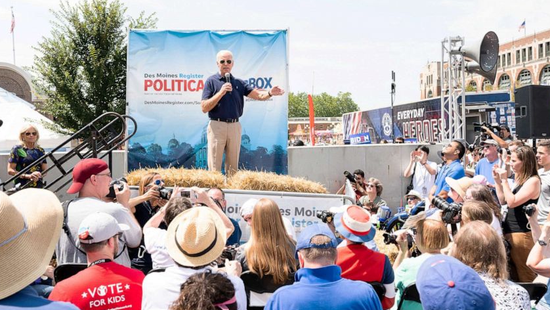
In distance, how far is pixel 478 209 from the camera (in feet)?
13.7

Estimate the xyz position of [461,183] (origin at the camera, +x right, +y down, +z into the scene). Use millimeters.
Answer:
(2112, 325, 5598)

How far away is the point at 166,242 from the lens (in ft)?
10.0

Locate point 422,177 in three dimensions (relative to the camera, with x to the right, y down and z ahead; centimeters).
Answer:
(296, 46, 988)

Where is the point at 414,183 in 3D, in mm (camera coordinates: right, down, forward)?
(2891, 593, 10202)

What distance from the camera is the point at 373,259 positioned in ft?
11.6

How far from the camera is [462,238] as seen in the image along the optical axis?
3.12 m

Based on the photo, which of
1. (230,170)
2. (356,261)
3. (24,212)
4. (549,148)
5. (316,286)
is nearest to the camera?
(24,212)

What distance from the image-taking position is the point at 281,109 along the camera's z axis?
31.8 ft

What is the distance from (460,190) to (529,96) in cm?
840

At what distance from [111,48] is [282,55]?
924cm

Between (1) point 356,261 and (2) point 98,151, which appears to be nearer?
(1) point 356,261

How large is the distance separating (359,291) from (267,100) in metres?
7.15

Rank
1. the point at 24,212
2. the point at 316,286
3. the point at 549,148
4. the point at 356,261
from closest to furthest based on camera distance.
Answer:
the point at 24,212 → the point at 316,286 → the point at 356,261 → the point at 549,148

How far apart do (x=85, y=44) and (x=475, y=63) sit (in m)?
12.3

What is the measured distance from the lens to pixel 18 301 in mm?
1598

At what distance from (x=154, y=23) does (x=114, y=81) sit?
2728 mm

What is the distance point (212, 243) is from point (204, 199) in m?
1.91

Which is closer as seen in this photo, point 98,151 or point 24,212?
point 24,212

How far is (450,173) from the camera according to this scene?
717cm

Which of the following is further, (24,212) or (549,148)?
(549,148)

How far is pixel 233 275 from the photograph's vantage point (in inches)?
116

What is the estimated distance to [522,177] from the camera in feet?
18.2
